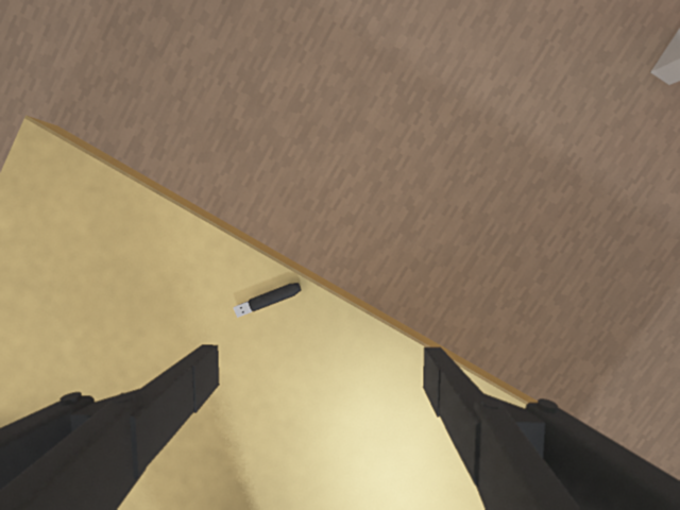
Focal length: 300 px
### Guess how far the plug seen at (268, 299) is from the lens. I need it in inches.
8.6 inches.

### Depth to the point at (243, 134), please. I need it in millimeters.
951 millimeters.

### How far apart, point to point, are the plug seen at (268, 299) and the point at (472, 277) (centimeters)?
93.2 centimeters.

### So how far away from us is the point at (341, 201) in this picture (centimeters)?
97.6 centimeters.

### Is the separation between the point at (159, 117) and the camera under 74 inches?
Yes.

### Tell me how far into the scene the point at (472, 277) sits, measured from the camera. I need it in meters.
1.006 meters.

